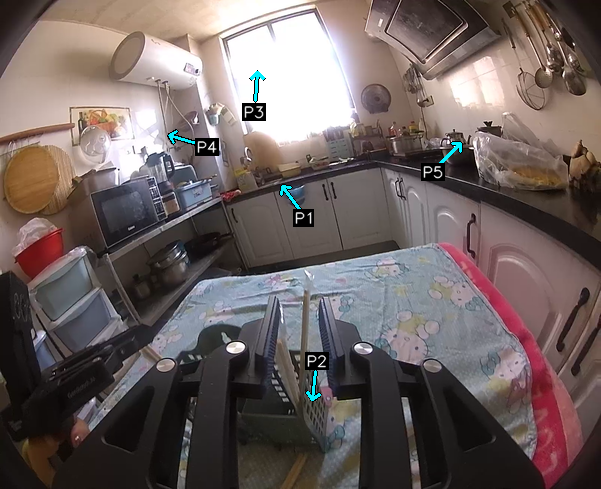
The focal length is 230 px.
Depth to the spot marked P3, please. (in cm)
191

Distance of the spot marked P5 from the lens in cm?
72

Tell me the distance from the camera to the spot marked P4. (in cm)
166

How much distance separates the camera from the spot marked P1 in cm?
169

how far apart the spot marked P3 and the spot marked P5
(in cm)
218

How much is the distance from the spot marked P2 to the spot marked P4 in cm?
219

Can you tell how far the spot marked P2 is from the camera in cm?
19

